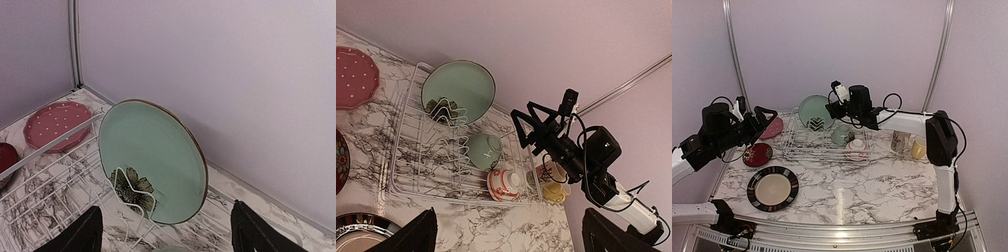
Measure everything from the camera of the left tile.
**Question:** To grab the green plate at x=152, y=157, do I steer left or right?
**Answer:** Left

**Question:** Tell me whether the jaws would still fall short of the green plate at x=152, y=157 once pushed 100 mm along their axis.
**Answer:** Yes

